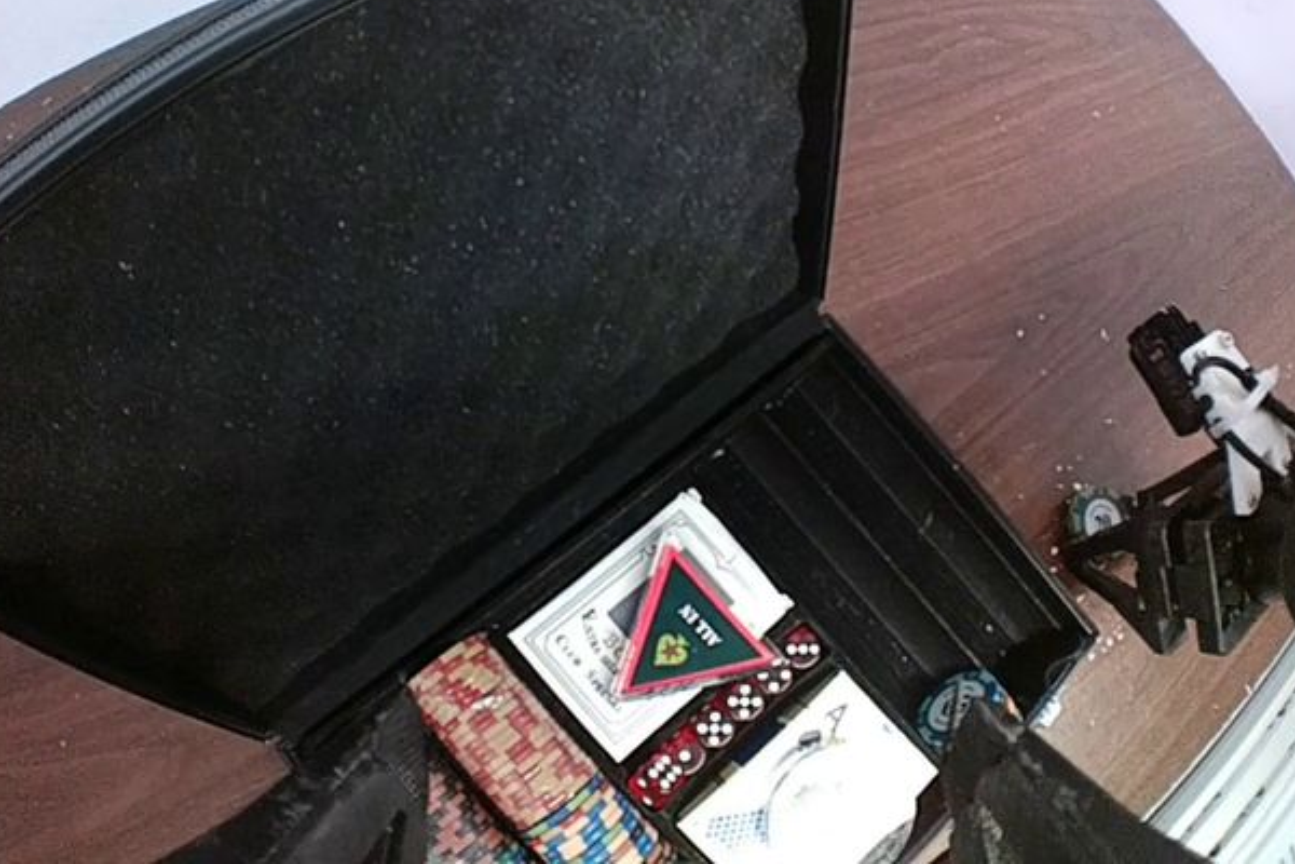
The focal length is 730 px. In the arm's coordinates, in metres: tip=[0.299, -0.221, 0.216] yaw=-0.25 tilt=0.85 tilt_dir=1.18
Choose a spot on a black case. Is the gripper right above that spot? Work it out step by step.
Black case: pixel (419, 271)
Going straight down, the gripper lands at: (612, 695)
Error right in the image ≈ -0.060 m
Error up in the image ≈ 0.102 m
Image right, in the arm's axes = (cos(yaw), sin(yaw)) = (cos(-0.25), sin(-0.25)) = (0.969, -0.247)
Image up, in the arm's axes = (-sin(yaw), cos(yaw)) = (0.247, 0.969)
Move = error right * image right + error up * image up = -0.060 * (0.969, -0.247) + 0.102 * (0.247, 0.969) = (-0.033, 0.114) m
Goal = tip + move = (0.299, -0.221) + (-0.033, 0.114) = (0.266, -0.107) m
Length of the move = sqrt((-0.033)^2 + 0.114^2) = 0.119 m
Lined up (within 0.02 m)? 0.119 >= 0.02, so no
